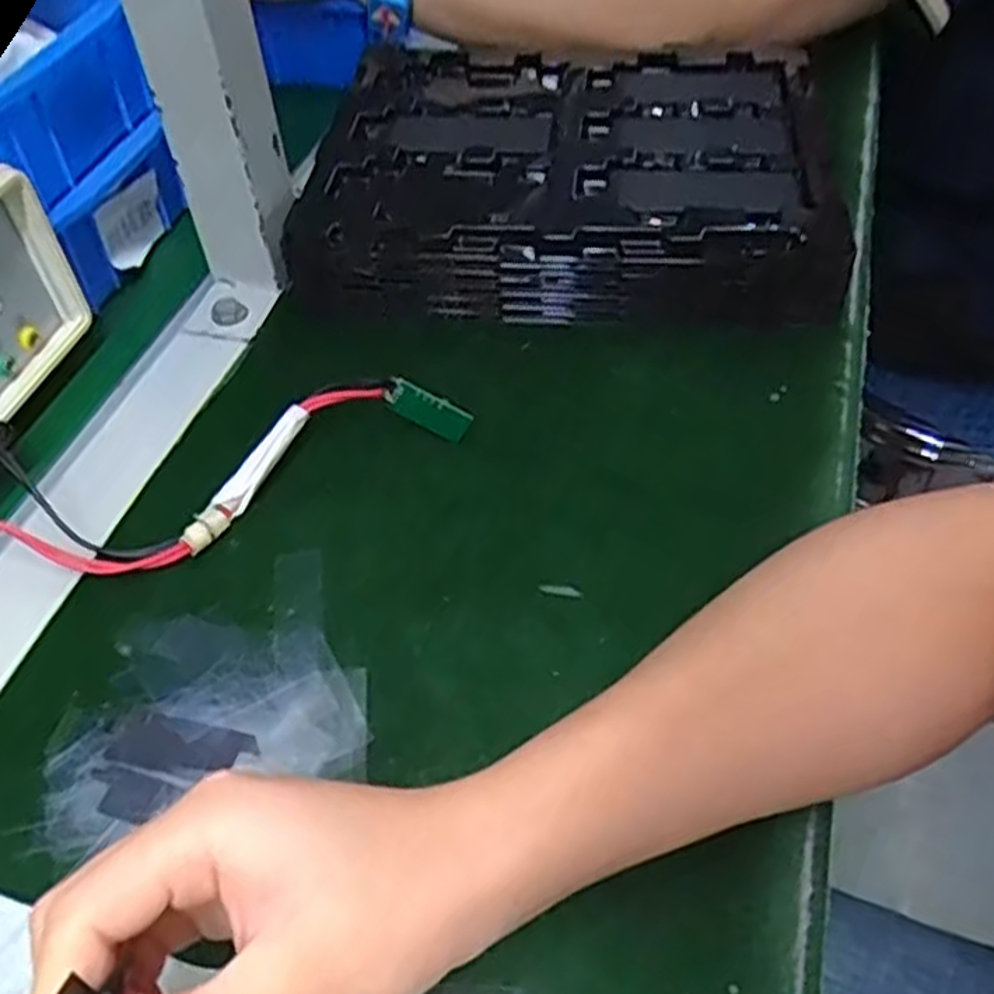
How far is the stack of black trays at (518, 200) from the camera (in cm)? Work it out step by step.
Opposite edges: (294, 203), (815, 220)
True span ≈ 29.4 cm
Apparent span = sqrt((815 - 294)^2 + (220 - 203)^2) = 521 px
Focal length ≈ 930 px
Distance from the camera = focal length * true span / apparent span = 930 * 29.4 / 521 = 52.5 cm
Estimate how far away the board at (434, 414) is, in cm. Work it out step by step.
Opposite edges: (387, 390), (468, 430)
True span ≈ 4.0 cm
Apparent span = sqrt((468 - 387)^2 + (430 - 390)^2) = 90 px
Distance from the camera = focal length * true span / apparent span = 930 * 4.0 / 90 = 41.3 cm
